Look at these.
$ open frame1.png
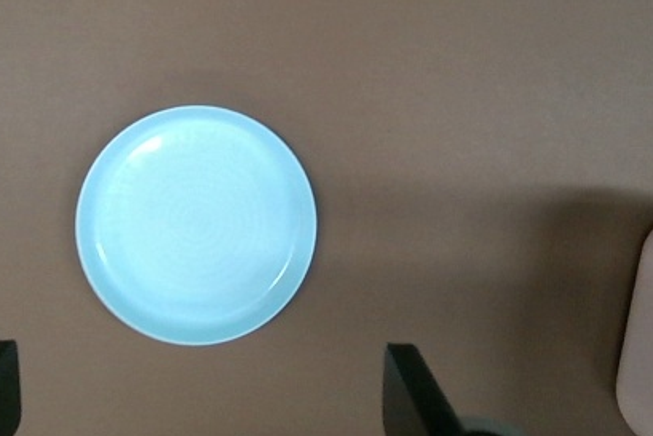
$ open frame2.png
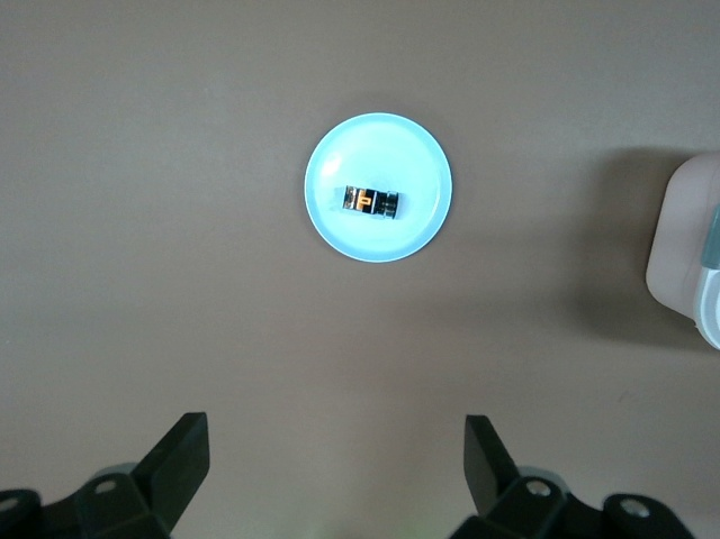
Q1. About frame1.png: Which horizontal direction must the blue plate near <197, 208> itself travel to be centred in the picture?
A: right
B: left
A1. A

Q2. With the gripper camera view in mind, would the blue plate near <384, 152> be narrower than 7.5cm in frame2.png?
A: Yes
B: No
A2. B

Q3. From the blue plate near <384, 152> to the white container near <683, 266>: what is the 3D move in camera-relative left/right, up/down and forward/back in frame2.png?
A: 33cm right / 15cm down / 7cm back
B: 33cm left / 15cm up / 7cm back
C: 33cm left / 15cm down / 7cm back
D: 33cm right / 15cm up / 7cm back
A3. A

